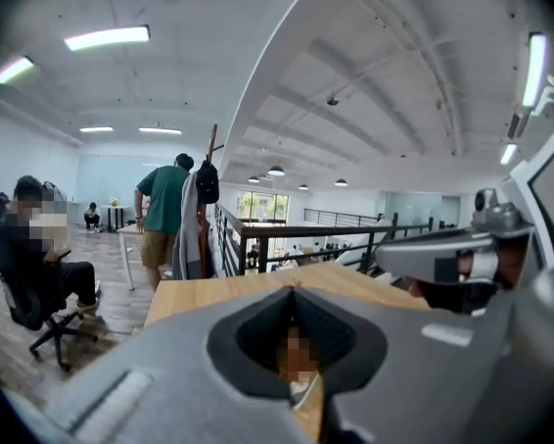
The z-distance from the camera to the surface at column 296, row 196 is 749.6 cm.
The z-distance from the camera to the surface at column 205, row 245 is 108.4 cm.
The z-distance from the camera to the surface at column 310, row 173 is 755.5 cm.
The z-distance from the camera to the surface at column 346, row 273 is 96.1 cm.
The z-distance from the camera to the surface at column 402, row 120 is 265.3 cm.
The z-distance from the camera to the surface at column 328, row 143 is 527.9 cm.
